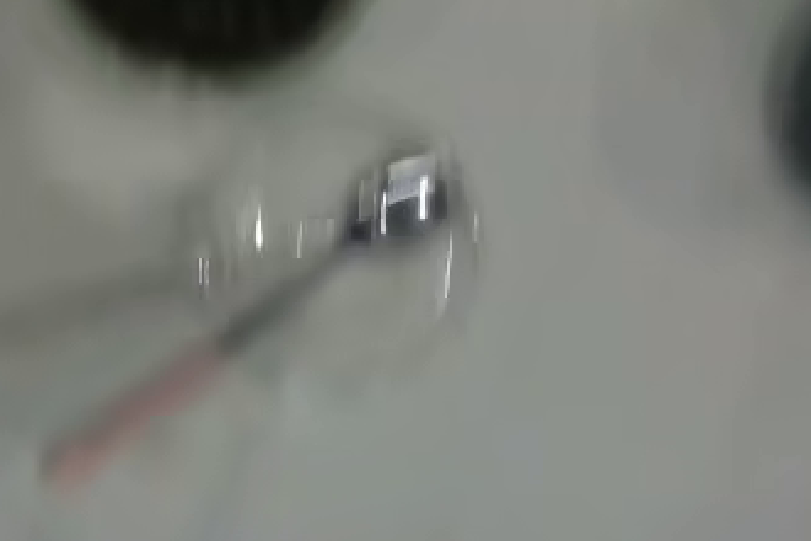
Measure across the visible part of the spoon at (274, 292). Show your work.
True size ≈ 14.8 cm
Endpoints: (44, 455), (450, 169)
Apparent size = √((450 − 44)² + (455 − 169)²) = 497 px
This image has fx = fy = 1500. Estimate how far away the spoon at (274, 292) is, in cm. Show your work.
Distance = focal length × true size / apparent size = 1500 × 14.8 / 497 = 44.7 cm
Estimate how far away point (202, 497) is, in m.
0.459
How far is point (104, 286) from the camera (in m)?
0.439
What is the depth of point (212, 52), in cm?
36.0
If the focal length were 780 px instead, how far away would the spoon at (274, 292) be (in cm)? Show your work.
Distance = focal length × true size / apparent size = 780 × 14.8 / 497 = 23.2 cm
